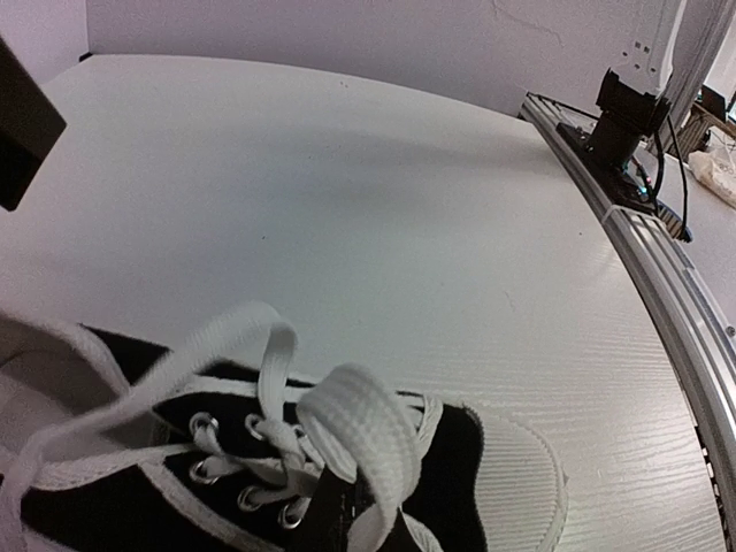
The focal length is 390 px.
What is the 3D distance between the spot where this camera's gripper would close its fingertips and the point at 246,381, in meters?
0.040

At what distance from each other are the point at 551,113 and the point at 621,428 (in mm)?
518

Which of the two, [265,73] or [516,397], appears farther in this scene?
[265,73]

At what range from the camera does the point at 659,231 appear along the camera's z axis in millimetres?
356

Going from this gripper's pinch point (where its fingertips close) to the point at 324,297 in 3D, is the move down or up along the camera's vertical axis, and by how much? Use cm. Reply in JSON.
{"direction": "up", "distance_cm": 3.7}

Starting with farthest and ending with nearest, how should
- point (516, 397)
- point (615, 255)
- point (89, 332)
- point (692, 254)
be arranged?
point (692, 254) → point (615, 255) → point (516, 397) → point (89, 332)

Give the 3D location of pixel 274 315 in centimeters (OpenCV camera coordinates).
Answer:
(-4.3, 2.4, 20.0)

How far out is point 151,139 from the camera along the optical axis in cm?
31.3

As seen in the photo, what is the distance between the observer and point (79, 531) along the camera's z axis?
71mm

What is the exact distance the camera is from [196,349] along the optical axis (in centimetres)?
18.0

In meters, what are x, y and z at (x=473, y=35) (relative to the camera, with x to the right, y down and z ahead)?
(0.174, -0.350, 0.497)

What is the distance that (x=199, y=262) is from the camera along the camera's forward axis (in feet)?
0.727

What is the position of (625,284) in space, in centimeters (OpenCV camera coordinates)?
(23.6, 1.3, 29.0)

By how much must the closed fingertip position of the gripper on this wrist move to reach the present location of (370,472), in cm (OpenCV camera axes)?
(0.3, -0.9, -1.6)

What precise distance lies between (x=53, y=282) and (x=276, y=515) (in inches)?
7.77

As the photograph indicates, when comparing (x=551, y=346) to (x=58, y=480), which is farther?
(x=551, y=346)

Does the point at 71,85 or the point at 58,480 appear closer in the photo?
the point at 58,480

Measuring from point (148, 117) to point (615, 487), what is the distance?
48.4 cm

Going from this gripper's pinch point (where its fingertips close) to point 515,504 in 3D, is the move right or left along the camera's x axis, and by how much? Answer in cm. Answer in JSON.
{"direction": "right", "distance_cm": 5.7}

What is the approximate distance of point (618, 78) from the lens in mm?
346

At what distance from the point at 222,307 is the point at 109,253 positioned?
8.8cm

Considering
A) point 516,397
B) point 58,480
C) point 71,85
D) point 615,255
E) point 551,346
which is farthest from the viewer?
point 71,85

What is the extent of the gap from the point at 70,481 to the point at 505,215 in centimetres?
33.8

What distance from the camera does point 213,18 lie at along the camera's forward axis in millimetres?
480

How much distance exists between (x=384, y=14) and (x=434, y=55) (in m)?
0.098

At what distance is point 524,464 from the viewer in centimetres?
12.6

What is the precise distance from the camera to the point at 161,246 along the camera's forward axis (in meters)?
0.224
